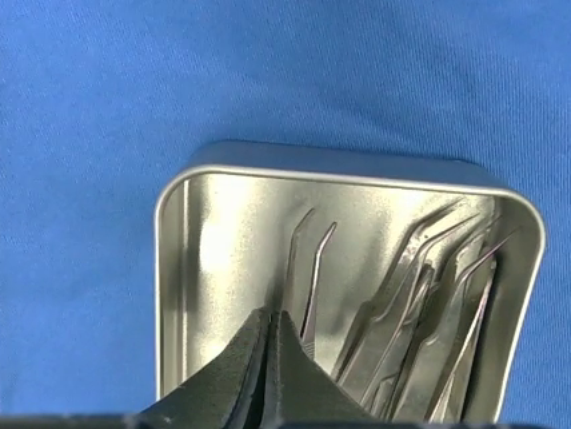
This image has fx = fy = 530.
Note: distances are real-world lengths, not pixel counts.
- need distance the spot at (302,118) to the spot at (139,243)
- ~2.3 inches
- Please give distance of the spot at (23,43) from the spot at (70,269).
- ~2.5 inches
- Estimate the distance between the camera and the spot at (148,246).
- ~6.0 inches
